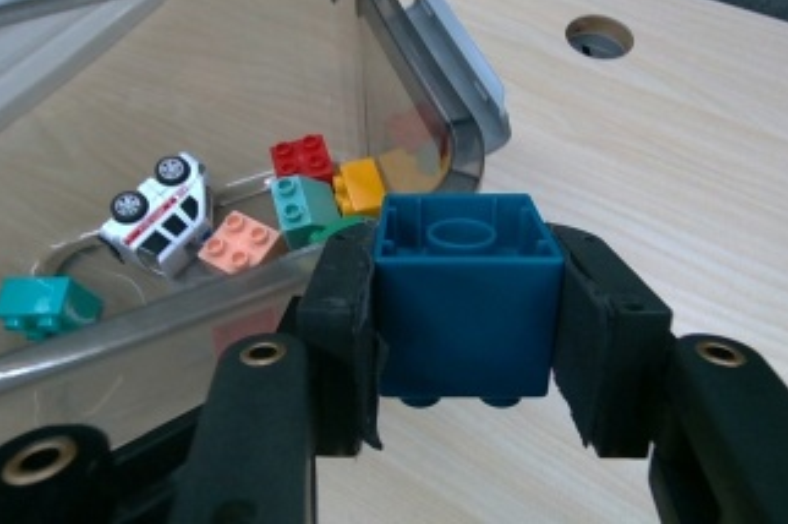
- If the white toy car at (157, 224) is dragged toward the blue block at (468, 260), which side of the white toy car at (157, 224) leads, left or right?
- Right
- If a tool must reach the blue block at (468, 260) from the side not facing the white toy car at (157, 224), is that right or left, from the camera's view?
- Right
